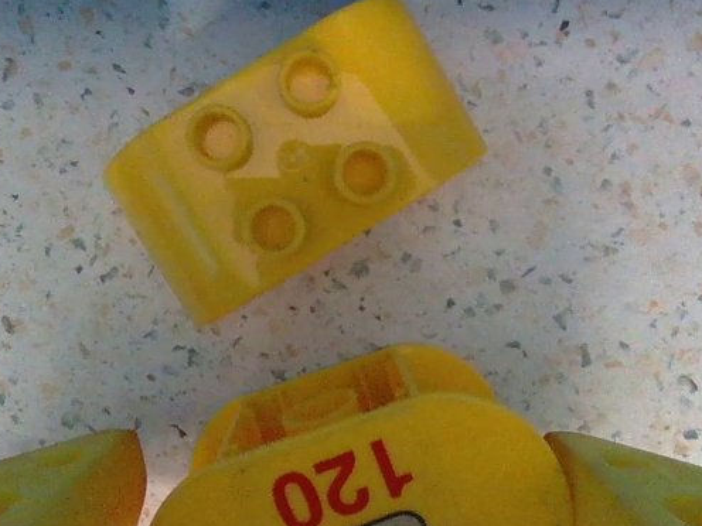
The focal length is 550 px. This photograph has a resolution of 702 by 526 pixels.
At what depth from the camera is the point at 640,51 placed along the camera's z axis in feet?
0.348

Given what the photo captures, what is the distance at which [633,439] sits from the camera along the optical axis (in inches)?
4.43

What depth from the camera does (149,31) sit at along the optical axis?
101mm

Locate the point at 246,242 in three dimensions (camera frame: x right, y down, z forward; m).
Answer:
(-0.016, -0.003, 0.083)

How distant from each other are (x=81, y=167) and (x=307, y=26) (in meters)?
0.050

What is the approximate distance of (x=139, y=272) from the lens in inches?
4.11

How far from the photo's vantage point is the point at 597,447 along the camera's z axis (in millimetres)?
83

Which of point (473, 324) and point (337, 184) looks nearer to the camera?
point (337, 184)

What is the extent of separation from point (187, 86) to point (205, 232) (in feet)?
0.109

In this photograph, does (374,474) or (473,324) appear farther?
(473,324)

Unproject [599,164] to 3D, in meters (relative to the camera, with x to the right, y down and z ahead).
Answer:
(0.048, -0.019, 0.107)

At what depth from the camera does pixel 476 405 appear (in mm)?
78

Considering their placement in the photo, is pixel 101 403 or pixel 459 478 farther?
pixel 101 403

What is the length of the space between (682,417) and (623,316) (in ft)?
0.081

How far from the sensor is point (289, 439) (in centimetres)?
7.9

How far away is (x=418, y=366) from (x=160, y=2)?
8.3cm

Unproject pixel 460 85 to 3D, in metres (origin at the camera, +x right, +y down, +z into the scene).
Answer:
(0.021, -0.034, 0.105)

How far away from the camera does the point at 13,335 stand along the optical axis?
0.104m

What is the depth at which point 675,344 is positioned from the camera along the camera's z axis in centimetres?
11.1

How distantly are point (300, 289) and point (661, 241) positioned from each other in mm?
71

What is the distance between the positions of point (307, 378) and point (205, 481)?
33 millimetres
